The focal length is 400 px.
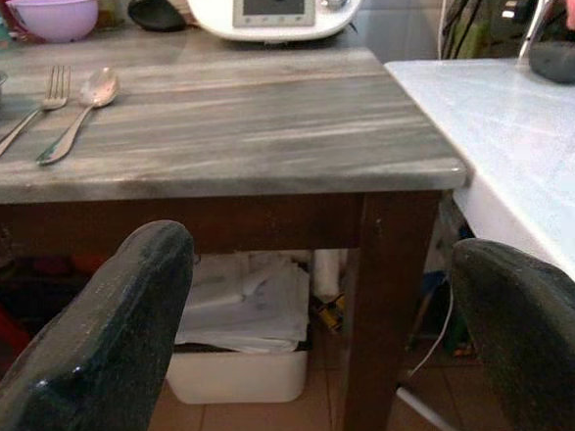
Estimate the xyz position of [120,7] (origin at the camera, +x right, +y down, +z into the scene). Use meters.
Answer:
(-0.332, -0.416, 0.800)

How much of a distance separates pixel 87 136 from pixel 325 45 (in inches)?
16.32

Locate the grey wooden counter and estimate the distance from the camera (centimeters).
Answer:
(226, 124), 35.5 centimeters

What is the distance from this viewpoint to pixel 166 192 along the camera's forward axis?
0.283 meters

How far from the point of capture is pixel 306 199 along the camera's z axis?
0.961ft

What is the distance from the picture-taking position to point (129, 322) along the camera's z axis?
0.064 meters

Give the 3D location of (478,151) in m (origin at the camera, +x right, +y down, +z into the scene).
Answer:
(0.148, -0.050, 0.300)

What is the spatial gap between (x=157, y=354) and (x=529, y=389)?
7.0 cm

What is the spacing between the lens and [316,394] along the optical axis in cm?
90.3

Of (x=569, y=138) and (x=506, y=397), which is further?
(x=569, y=138)

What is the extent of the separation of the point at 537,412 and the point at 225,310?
0.753m

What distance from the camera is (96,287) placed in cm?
7.0

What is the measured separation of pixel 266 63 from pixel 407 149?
0.306 metres

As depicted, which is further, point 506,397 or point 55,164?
point 55,164

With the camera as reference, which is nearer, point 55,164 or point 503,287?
point 503,287

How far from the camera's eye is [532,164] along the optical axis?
0.279 metres

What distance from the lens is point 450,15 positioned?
2.564 feet

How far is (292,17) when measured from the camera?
583 mm
